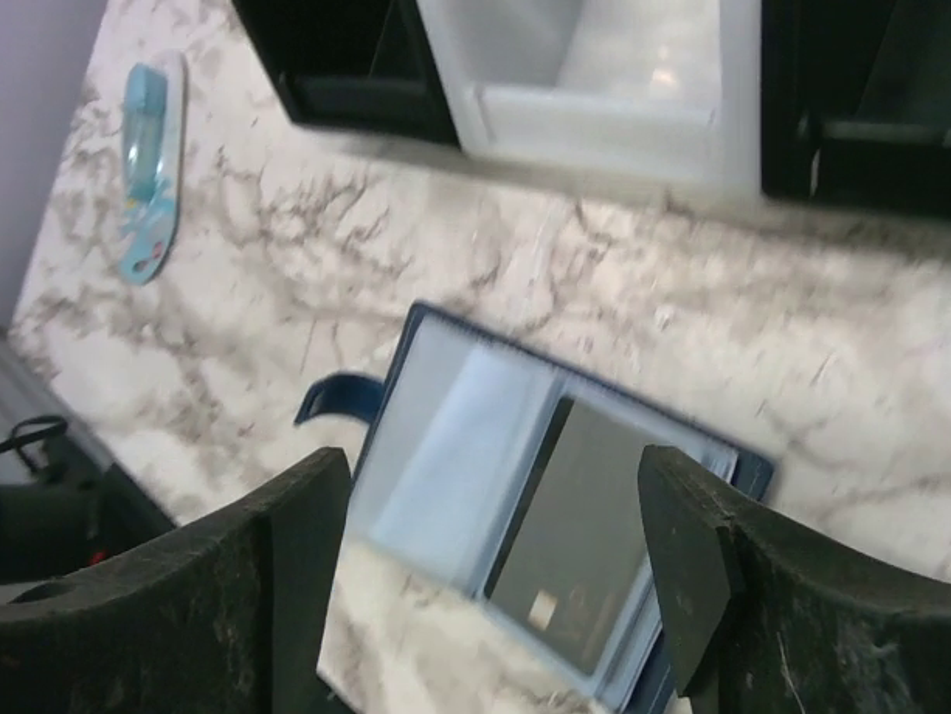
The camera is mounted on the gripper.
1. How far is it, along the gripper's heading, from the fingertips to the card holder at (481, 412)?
around 74mm
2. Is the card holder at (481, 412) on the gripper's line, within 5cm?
no
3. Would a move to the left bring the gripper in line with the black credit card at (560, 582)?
no
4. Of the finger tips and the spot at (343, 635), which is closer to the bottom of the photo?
the spot at (343, 635)
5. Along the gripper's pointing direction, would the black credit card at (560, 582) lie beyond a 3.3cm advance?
no
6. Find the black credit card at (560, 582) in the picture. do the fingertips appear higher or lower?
higher
